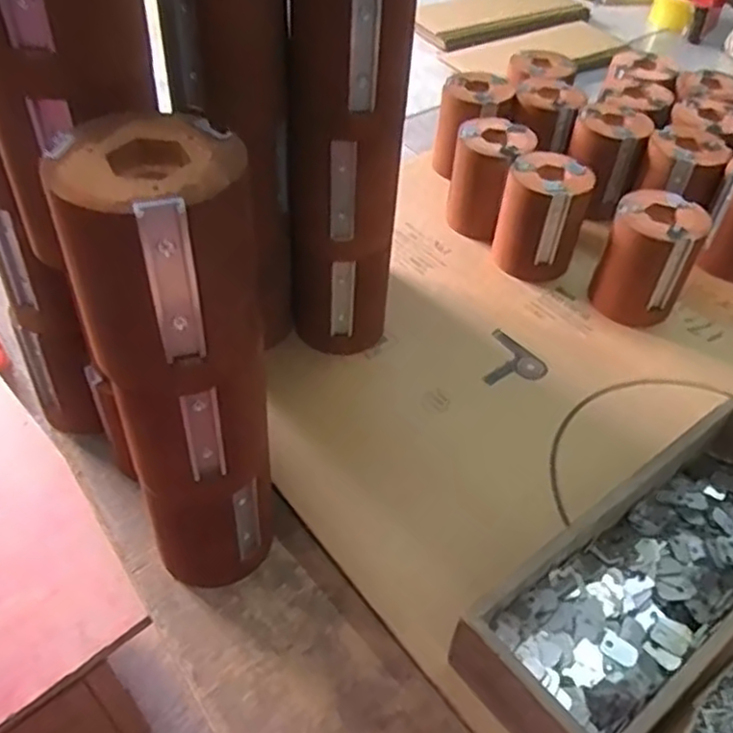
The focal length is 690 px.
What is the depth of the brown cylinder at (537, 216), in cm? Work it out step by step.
Edges: (559, 153), (519, 280)
Real size ~ 12.9 cm
Size in the image = sqrt((559 - 519)**2 + (280 - 153)**2) = 133 px
Distance = focal length * real size / size in the image = 690 * 12.9 / 133 = 66.9 cm
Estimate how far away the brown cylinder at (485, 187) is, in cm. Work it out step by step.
Edges: (506, 119), (453, 230)
Real size ~ 12.8 cm
Size in the image = sqrt((506 - 453)**2 + (230 - 119)**2) = 123 px
Distance = focal length * real size / size in the image = 690 * 12.8 / 123 = 71.8 cm
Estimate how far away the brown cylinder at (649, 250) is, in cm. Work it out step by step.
Edges: (675, 194), (614, 322)
Real size ~ 13.0 cm
Size in the image = sqrt((675 - 614)**2 + (322 - 194)**2) = 142 px
Distance = focal length * real size / size in the image = 690 * 13.0 / 142 = 63.2 cm
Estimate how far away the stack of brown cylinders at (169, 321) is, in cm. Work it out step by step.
Edges: (120, 113), (248, 575)
Real size ~ 25.9 cm
Size in the image = sqrt((248 - 120)**2 + (575 - 113)**2) = 479 px
Distance = focal length * real size / size in the image = 690 * 25.9 / 479 = 37.3 cm
